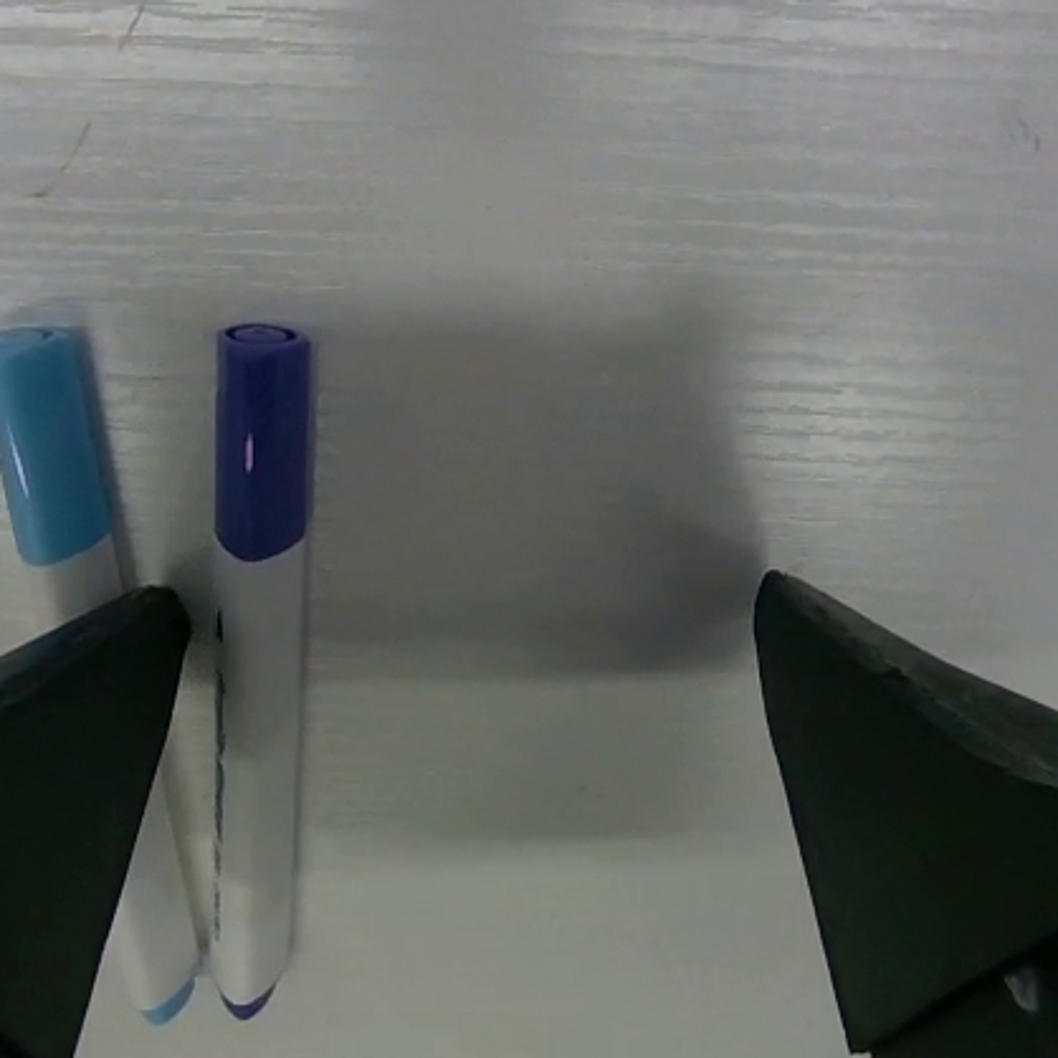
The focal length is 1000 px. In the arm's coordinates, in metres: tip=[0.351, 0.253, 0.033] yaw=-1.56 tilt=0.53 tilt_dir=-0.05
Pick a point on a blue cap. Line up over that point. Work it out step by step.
Blue cap: pixel (31, 375)
Where the gripper would land: (465, 601)
Offset right in the image ≈ -0.055 m
Offset up in the image ≈ 0.039 m
Image right, in the arm's axes = (cos(yaw), sin(yaw)) = (cos(-1.56), sin(-1.56)) = (0.011, -1.000)
Image up, in the arm's axes = (-sin(yaw), cos(yaw)) = (1.000, 0.011)
Move = offset right * image right + offset up * image up = -0.055 * (0.011, -1.000) + 0.039 * (1.000, 0.011) = (0.038, 0.055) m
Goal = tip + move = (0.351, 0.253) + (0.038, 0.055) = (0.389, 0.308) m
Distance to move = sqrt(0.038^2 + 0.055^2) = 0.067 m
Lined up already (within 0.02 m)? 0.067 >= 0.02, so no
